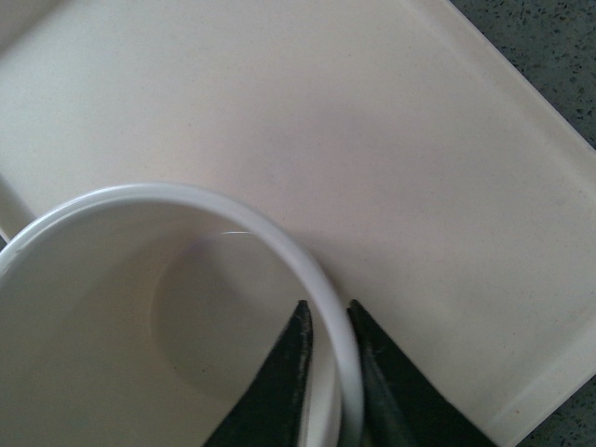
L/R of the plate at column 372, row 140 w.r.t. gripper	right
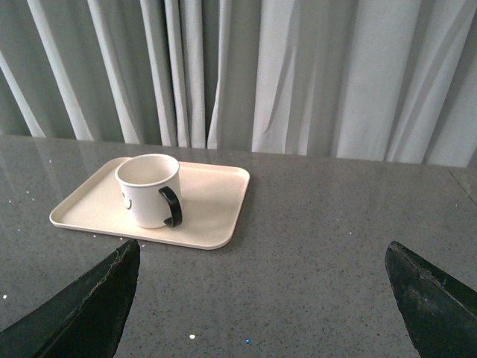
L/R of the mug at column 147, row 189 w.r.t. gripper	left
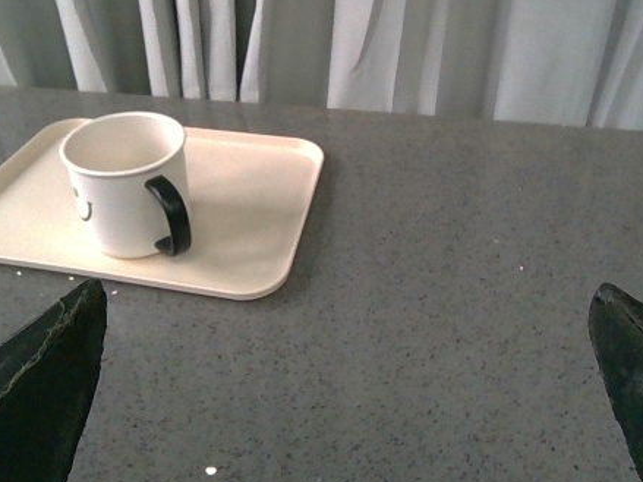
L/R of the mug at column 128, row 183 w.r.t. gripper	left
